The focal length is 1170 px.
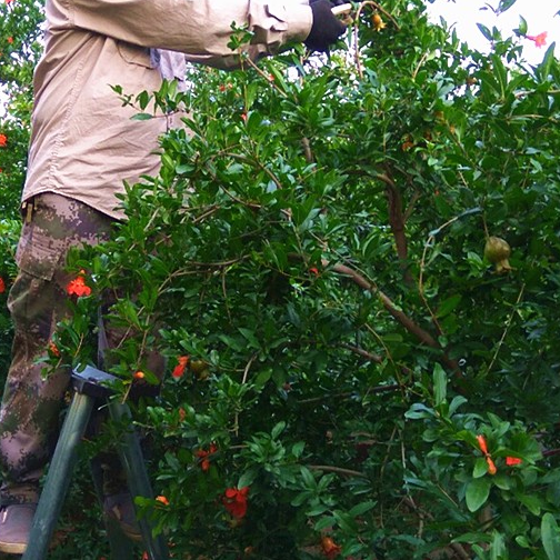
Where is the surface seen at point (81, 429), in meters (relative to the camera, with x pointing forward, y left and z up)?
(2.45, 0.41, -0.31)

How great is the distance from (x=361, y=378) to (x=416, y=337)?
25 centimetres

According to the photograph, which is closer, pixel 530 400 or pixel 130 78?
pixel 530 400

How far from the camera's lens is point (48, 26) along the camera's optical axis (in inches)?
101

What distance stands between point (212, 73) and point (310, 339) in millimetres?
2351

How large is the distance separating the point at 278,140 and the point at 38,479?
1113mm

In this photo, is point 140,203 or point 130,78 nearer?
point 140,203

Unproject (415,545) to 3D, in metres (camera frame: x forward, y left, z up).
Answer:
(1.82, -0.20, -0.40)

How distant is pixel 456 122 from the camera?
6.11ft

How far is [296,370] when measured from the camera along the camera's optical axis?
2.04m

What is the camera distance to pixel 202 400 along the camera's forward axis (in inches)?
84.0

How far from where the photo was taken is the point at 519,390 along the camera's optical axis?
184cm

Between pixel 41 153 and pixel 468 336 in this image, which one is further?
pixel 41 153

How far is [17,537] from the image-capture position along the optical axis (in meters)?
2.56

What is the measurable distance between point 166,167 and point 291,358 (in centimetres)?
39

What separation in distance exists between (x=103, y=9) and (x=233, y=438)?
0.97 meters

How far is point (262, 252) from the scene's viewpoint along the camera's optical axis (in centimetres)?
192

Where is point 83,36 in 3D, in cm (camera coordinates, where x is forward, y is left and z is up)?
(249, 42, 52)

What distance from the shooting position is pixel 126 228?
6.48 feet

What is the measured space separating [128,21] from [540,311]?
1102 mm

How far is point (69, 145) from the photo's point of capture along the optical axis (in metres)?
2.43
